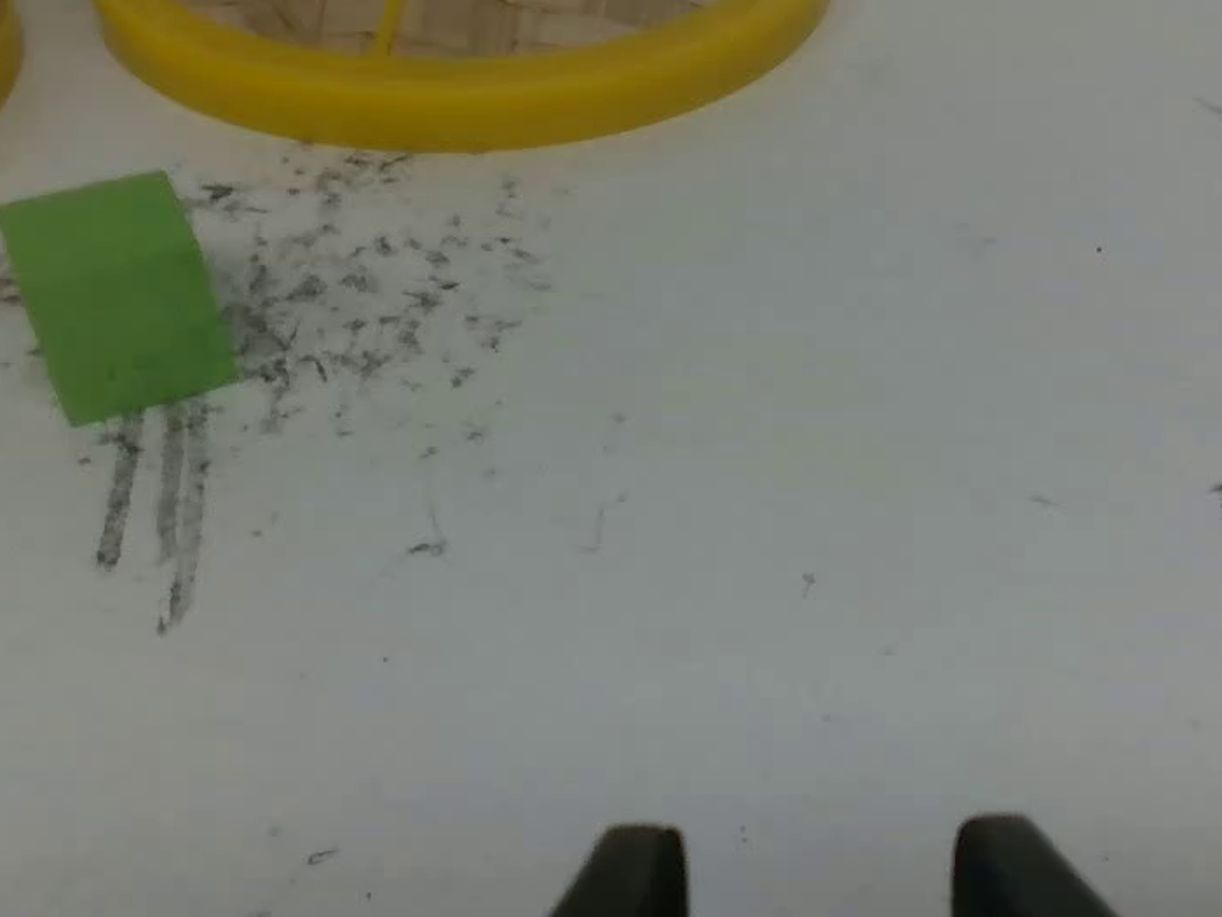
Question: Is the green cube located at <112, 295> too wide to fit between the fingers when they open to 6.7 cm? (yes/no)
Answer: no

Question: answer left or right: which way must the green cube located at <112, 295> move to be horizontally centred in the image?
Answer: right

